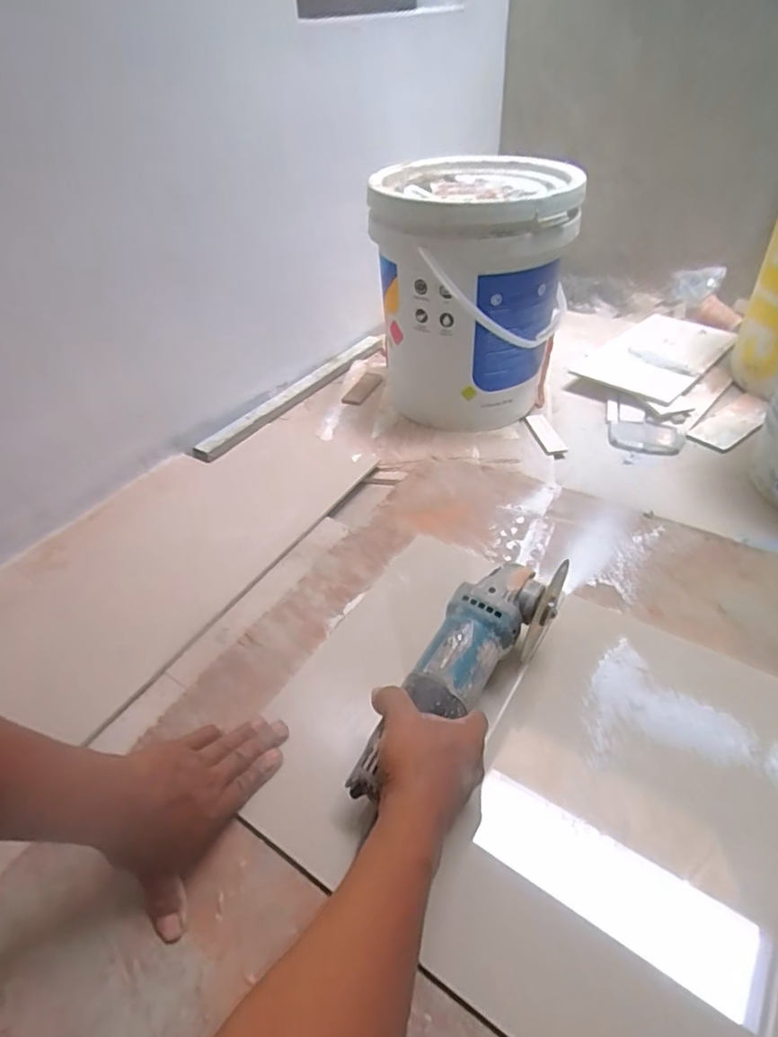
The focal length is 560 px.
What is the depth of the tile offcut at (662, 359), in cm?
107.9
